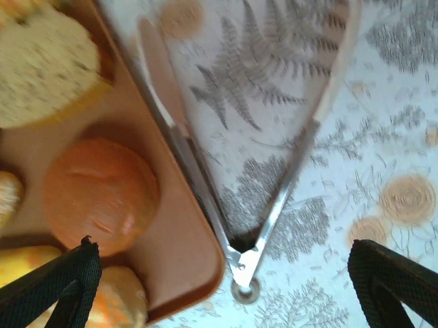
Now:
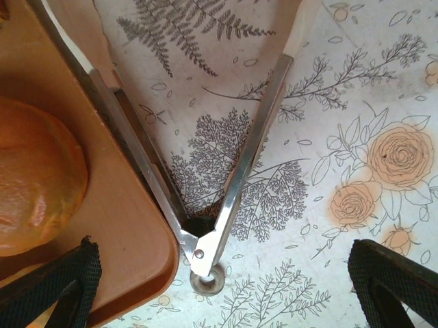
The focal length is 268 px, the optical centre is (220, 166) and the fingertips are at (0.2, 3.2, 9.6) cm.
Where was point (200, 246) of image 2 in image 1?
[242, 261]
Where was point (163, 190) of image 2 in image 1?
[217, 214]
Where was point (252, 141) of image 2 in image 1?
[288, 180]
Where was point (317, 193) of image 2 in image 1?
[338, 224]
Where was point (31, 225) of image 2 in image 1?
[121, 234]
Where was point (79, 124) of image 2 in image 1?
[155, 161]
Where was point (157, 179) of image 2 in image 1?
[213, 205]
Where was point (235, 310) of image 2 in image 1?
[266, 319]
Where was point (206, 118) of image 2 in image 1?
[251, 160]
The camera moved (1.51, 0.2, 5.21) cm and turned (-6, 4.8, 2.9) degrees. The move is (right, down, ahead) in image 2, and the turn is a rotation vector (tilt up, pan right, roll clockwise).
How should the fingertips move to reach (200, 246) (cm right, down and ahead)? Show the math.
Same point in image 1: (242, 261)
Lens distortion: small
Without the rotation = (242, 261) rotated by (6, -4.8, -2.9) degrees = (223, 230)
Disparity in x = 223 − 200 = 23 px
Pixels from centre = 223 − 220 = 3 px
Depth = (focal length × move right − pixels from centre × move ahead) ÷ disparity = (268 × 1.51 − 3 × 5.21) ÷ 23 = (404.68 − 15.63) ÷ 23 = 389.05 ÷ 23 = 16.9 cm
Right of the camera = (x − centre x) × depth ÷ focal length = (200 − 220) × 16.9 ÷ 268 = -1.3 cm
Down from the camera = (y − centre y) × depth ÷ focal length = (246 − 166) × 16.9 ÷ 268 = 5.0 cm
From the fingertips = (right, down, depth) − fingertips = (-1.3, 5.0, 16.9) − (0.2, 3.2, 9.6) = (-1.5, 1.8, 7.3) cm
Between the fingers? no
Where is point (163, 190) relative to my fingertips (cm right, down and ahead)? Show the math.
Same point in image 1: (217, 214)
Lens distortion: small
Without the rotation = (217, 214) rotated by (6, -4.8, -2.9) degrees = (196, 186)
Disparity in x = 196 − 163 = 33 px
Pixels from centre = 196 − 220 = -24 px
Depth = (focal length × move right − pixels from centre × move ahead) ÷ disparity = (268 × 1.51 − (-24) × 5.21) ÷ 33 = (404.68 − (-125.04)) ÷ 33 = 529.72 ÷ 33 = 16.1 cm
Right of the camera = (x − centre x) × depth ÷ focal length = (163 − 220) × 16.1 ÷ 268 = -3.4 cm
Down from the camera = (y − centre y) × depth ÷ focal length = (190 − 166) × 16.1 ÷ 268 = 1.4 cm
From the fingertips = (right, down, depth) − fingertips = (-3.4, 1.4, 16.1) − (0.2, 3.2, 9.6) = (-3.6, -1.8, 6.5) cm
Between the fingers? no
